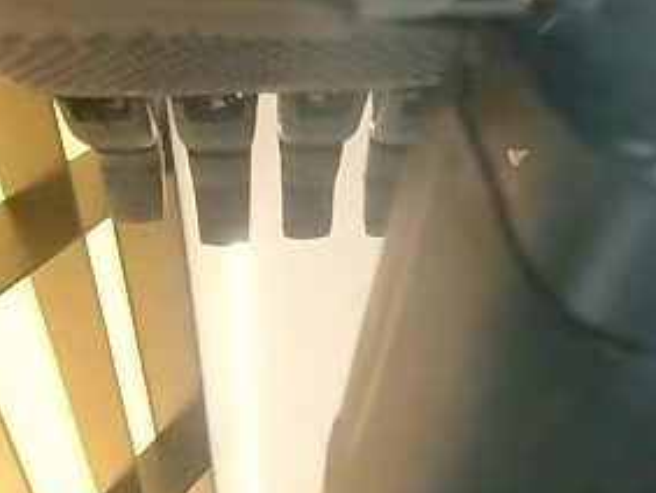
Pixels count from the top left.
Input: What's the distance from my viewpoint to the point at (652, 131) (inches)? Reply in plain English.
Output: The range from the camera to the point at (652, 131) is 1.9 inches.
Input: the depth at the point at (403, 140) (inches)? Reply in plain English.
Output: The estimated depth of the point at (403, 140) from the camera is 3.4 inches.
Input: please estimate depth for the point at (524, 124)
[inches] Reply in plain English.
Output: The z-distance from the camera to the point at (524, 124) is 2.0 inches.
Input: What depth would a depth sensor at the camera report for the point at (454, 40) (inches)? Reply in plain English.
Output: The depth of the point at (454, 40) is 2.2 inches.
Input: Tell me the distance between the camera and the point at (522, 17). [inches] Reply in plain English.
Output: In camera coordinates, the point at (522, 17) has a depth of 2.1 inches.
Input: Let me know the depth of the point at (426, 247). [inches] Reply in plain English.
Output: Relative to the camera, the point at (426, 247) sits at a depth of 2.4 inches.
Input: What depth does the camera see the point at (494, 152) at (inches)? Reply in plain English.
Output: The camera depth at the point at (494, 152) is 2.1 inches.
